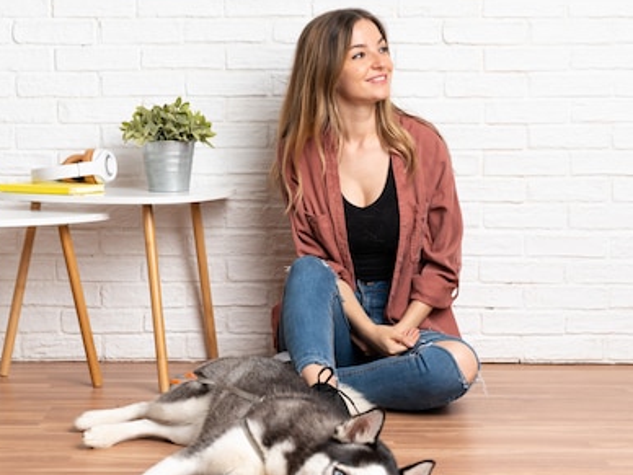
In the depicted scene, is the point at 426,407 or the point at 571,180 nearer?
the point at 426,407

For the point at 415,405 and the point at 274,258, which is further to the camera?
the point at 274,258

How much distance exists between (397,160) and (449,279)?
0.36 m

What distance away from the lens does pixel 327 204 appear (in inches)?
129

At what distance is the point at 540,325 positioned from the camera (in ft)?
12.1

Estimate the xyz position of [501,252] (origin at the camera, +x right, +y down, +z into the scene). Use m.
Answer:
(0.56, 0.05, 3.68)

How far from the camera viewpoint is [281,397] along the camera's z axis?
7.74 ft

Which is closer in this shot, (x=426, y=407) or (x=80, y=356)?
(x=426, y=407)

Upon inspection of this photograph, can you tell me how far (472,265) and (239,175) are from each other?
30.1 inches

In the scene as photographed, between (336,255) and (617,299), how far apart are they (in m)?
0.99

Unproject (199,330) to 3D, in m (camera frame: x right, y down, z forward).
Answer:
(-0.36, 0.29, 3.70)

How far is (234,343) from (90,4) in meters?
1.12

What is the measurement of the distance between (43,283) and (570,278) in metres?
1.62

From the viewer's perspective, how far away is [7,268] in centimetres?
368

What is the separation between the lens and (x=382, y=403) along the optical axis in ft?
9.95

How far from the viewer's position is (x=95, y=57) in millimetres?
3632

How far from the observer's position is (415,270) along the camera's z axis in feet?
10.8

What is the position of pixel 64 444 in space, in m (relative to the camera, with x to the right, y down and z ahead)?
(-0.57, 0.47, 2.67)

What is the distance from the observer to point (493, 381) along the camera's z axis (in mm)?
3452

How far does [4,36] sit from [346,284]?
1328mm

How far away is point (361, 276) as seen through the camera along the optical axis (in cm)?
330
